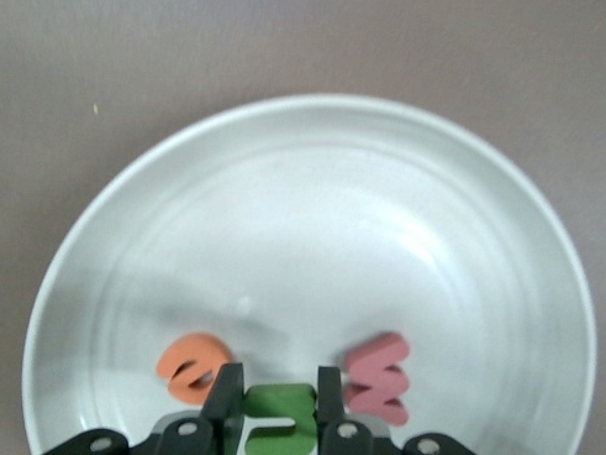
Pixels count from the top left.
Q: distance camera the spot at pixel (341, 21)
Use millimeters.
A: Maybe 170 mm.
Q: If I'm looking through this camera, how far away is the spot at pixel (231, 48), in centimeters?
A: About 16.8 cm.
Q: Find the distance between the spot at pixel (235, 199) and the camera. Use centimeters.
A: Roughly 16.6 cm.
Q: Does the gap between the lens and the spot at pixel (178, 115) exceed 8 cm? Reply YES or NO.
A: YES
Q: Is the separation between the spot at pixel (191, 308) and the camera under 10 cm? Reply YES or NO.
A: NO
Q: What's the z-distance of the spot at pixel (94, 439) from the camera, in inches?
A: Around 4.5 in.
